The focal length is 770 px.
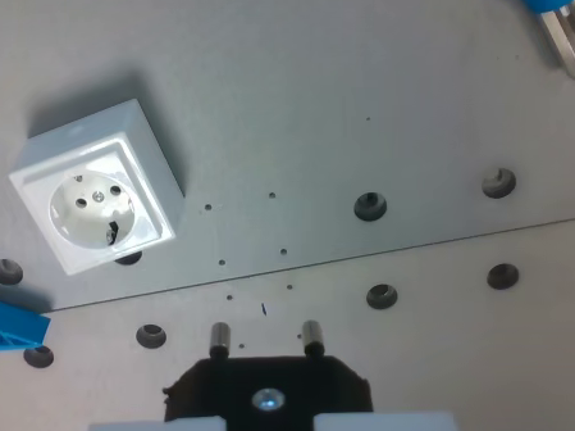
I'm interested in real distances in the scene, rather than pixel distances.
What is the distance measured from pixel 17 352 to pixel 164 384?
94mm

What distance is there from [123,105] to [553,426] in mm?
353

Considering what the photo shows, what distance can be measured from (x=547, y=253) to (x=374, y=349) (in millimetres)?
118

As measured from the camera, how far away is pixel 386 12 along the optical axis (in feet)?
1.26

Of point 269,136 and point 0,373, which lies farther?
point 0,373

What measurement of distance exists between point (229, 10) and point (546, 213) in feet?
0.69

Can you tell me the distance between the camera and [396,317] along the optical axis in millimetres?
470

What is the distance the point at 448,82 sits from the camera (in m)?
0.40

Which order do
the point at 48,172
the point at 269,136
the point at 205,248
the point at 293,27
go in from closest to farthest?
the point at 48,172 < the point at 293,27 < the point at 269,136 < the point at 205,248

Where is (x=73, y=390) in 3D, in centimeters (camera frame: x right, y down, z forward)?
(-13.7, 11.2, 48.5)

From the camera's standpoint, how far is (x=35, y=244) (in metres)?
0.43

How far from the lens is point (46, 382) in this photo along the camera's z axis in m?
0.48

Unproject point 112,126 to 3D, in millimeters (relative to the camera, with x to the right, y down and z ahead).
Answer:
(-86, -44, 371)

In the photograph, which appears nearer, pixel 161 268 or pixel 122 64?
pixel 122 64

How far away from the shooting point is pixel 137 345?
47.1 cm

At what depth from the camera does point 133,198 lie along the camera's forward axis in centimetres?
36.8

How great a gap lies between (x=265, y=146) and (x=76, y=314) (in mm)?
158

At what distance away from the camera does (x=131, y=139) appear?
14.29 inches

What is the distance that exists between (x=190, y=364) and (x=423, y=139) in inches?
7.91

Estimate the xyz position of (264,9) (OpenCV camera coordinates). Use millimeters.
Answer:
(-11, -102, 380)

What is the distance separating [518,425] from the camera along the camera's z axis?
0.52 metres

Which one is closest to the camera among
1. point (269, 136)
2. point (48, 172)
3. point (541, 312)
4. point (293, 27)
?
point (48, 172)

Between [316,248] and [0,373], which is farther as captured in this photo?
[0,373]
